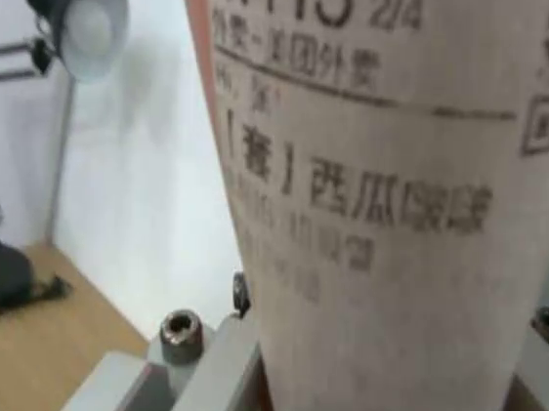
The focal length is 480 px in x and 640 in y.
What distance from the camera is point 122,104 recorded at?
2.897ft

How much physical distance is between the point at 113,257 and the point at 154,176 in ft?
0.54

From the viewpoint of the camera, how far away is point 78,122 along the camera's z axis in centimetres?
95.8

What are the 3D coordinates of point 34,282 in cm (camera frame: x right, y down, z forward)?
(-42.3, 10.1, 84.7)

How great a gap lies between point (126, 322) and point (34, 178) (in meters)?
0.32

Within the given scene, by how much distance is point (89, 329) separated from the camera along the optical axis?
2.729 feet

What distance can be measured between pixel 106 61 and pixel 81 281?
0.37 m

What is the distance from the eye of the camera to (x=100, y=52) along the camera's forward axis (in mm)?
701

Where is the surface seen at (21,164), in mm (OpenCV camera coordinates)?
(-536, -66, 1015)

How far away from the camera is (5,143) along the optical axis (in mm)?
1042

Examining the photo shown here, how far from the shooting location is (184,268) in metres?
0.82

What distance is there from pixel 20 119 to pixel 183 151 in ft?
1.43

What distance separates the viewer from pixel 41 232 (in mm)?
1005

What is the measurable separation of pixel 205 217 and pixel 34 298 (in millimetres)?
322

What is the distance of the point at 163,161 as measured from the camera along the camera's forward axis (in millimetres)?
831

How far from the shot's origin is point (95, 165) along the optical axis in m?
0.94

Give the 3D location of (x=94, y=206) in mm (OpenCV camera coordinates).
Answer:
(-355, 1, 943)
